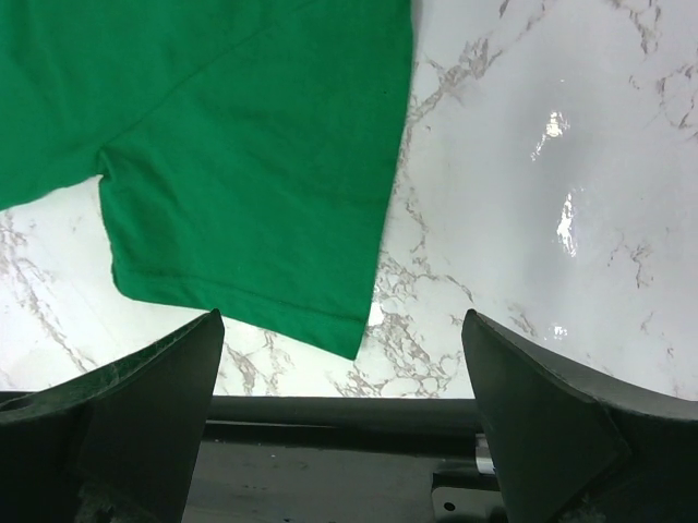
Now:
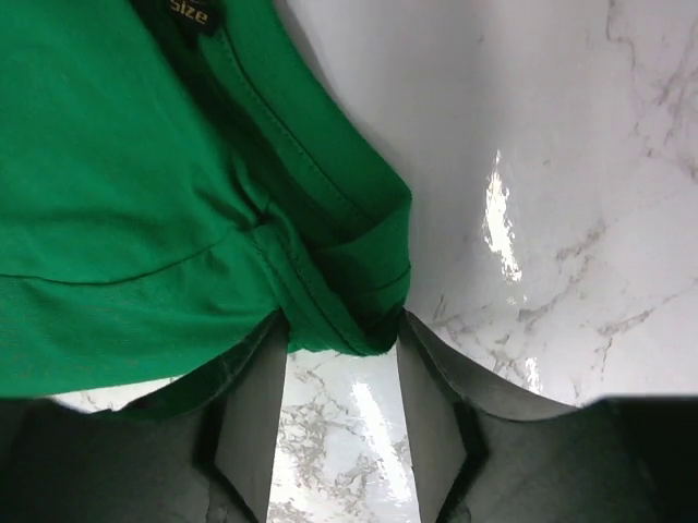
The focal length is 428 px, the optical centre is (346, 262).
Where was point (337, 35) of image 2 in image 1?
out of view
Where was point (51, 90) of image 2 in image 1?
out of view
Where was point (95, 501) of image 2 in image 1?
on the gripper
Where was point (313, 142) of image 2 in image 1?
out of view
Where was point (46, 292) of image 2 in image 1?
out of view
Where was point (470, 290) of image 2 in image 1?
out of view
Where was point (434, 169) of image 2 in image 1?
out of view
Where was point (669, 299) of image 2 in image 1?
out of view
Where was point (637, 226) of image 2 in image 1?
out of view
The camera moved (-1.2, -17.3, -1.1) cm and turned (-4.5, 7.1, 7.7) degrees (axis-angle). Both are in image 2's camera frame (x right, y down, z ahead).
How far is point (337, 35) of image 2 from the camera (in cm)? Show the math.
Same point in image 1: out of view, so can't triangulate
Depth ≈ 11.6 cm
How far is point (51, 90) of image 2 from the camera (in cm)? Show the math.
Same point in image 1: out of view, so can't triangulate
Depth ≈ 12.9 cm
